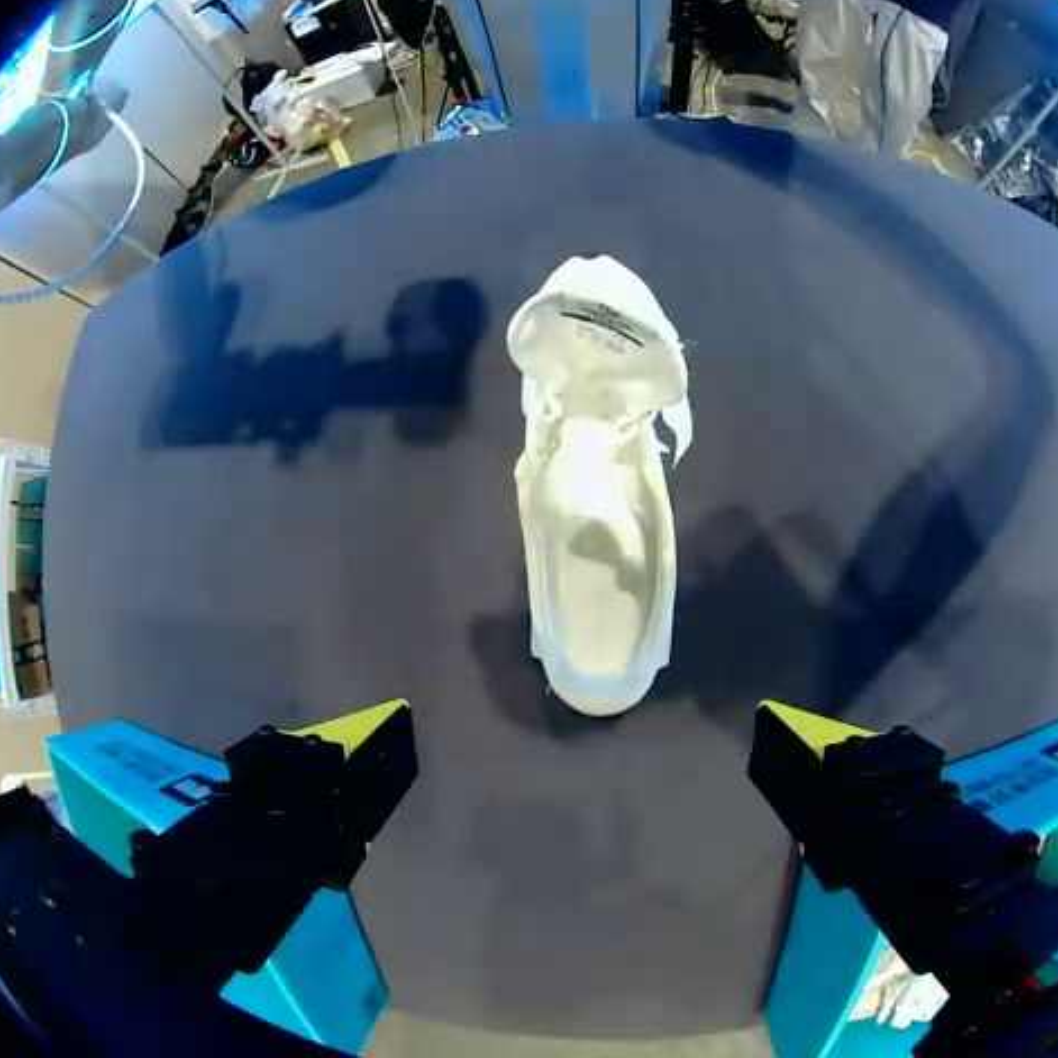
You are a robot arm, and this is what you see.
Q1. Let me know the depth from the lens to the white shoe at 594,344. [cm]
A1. 19.0

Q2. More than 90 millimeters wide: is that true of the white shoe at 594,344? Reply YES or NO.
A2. NO

